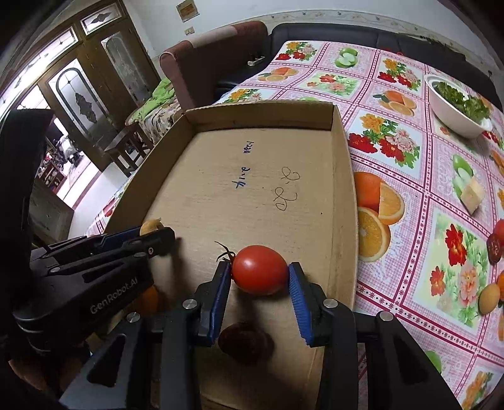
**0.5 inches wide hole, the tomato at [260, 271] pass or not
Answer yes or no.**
no

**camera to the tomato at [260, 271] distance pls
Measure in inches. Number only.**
4.2

